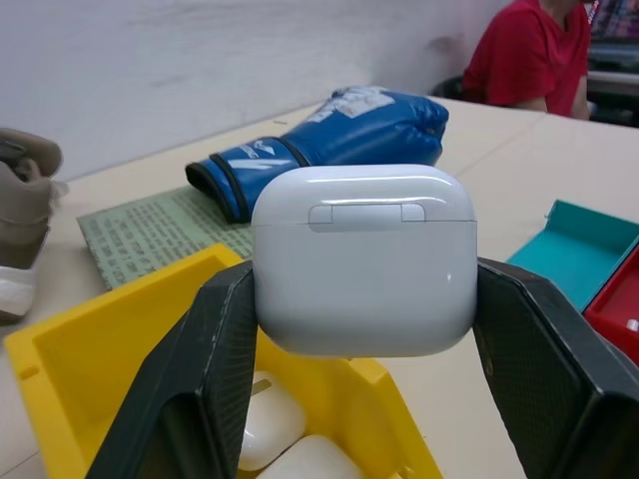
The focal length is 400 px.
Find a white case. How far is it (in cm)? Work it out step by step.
Pixel: (364, 249)
Edge pixels: (254, 263), (476, 258)
Span in the image = sqrt((476 - 254)^2 + (263 - 258)^2) = 222 px
Actual span ≈ 5.0 cm
Distance from the camera = focal length * actual span / span in the image = 400 * 5.0 / 222 = 9.0 cm
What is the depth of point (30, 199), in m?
0.294
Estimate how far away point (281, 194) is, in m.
0.089
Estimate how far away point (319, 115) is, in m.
0.447
